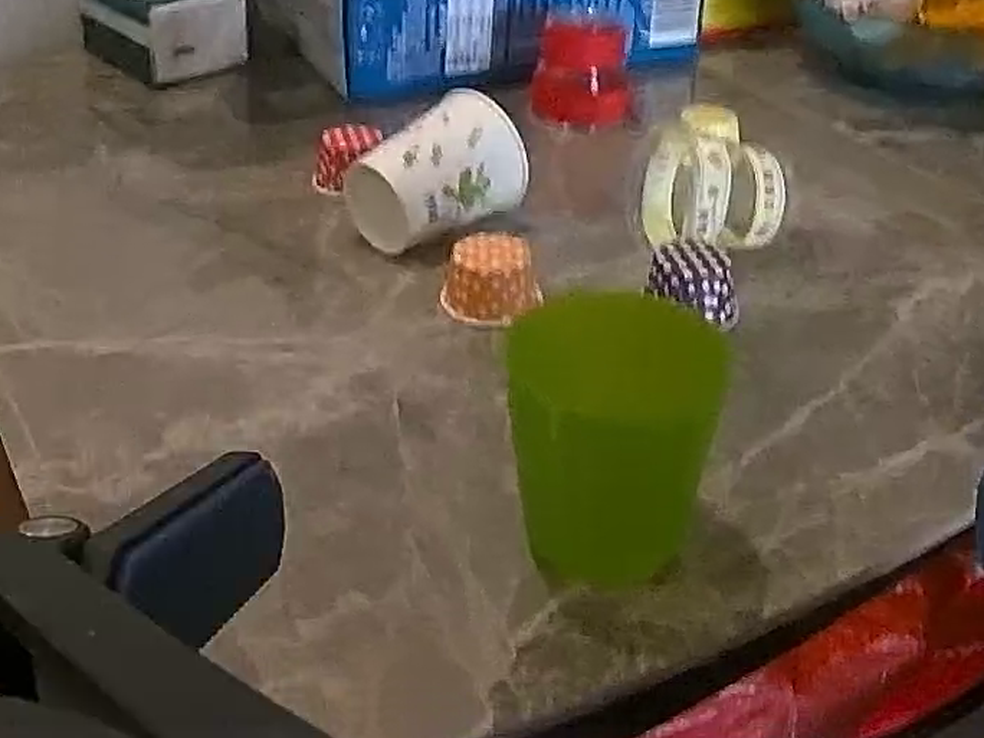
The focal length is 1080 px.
Q: If the photo is revealed on screen with an upward wipe, which of the red jar or the green cup shows up first?
A: the green cup
Q: Which border of the frame, right or left, lies furthest from the blue bowl at (918, 62)?
A: left
Q: If you cropped rows off the top of the photo one at a time, which of the red jar or the green cup would disappear first?
A: the red jar
